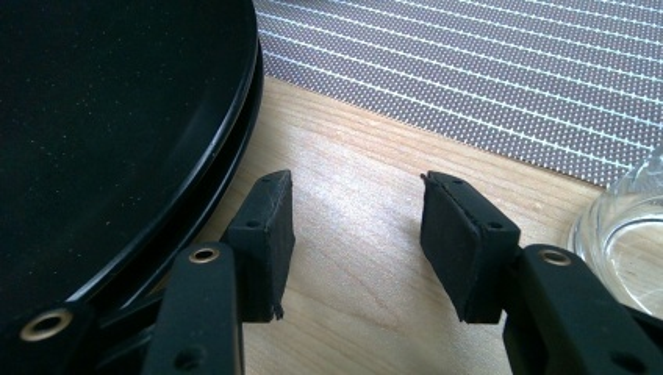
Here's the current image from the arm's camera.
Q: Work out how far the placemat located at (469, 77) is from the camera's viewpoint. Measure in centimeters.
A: 14.6 centimeters
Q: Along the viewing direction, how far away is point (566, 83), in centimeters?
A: 14.0 centimeters
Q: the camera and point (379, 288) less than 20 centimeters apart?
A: Yes
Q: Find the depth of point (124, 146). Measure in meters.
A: 0.114 meters
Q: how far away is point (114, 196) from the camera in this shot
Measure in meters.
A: 0.103 meters
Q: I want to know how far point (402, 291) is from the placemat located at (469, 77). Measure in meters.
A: 0.097 meters
